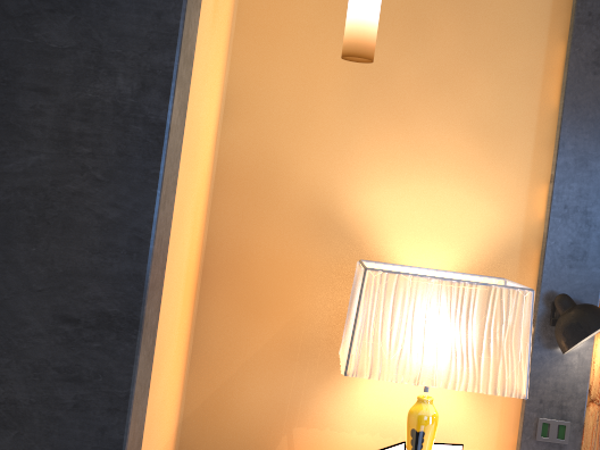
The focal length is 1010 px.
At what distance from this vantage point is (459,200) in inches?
130

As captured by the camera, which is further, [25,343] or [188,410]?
[188,410]

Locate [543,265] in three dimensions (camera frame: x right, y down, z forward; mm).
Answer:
(789, 130, 3239)

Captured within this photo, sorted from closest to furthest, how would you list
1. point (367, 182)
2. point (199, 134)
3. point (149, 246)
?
point (149, 246)
point (199, 134)
point (367, 182)

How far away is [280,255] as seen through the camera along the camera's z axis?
3309 millimetres

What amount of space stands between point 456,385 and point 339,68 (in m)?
1.15

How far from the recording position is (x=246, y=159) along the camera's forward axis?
3306 millimetres

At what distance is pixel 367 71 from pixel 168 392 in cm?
121

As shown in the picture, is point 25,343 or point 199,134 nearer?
point 25,343

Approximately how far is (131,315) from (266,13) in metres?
1.53

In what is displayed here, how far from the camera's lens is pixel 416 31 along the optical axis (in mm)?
3286

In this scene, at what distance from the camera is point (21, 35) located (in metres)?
2.06

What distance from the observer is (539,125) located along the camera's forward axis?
10.8ft

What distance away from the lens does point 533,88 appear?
3281 millimetres

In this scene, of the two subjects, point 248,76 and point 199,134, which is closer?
point 199,134

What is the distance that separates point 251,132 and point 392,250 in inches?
23.7

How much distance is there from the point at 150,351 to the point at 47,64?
0.65 m

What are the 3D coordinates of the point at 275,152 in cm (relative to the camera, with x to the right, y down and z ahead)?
(-8, -24, 330)

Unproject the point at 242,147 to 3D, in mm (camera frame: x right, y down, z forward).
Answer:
(-187, -256, 3305)

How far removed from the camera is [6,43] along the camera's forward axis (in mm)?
2066

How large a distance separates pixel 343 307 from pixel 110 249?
4.48ft

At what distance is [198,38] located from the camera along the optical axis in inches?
100

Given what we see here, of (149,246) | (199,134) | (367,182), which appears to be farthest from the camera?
(367,182)
